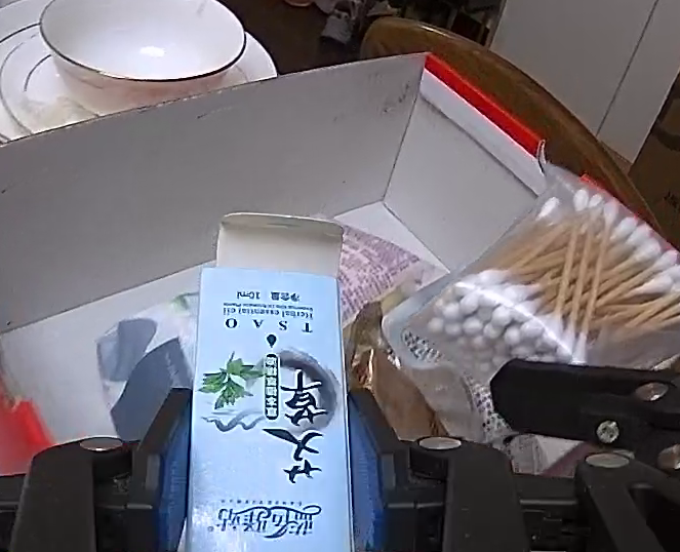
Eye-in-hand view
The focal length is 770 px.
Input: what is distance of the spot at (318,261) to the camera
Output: 167 mm
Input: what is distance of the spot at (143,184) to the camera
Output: 336 mm
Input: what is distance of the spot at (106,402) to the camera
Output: 328 mm
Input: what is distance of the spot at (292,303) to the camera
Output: 157 mm
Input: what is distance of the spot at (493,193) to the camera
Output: 401 mm
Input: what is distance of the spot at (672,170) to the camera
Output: 1663 mm
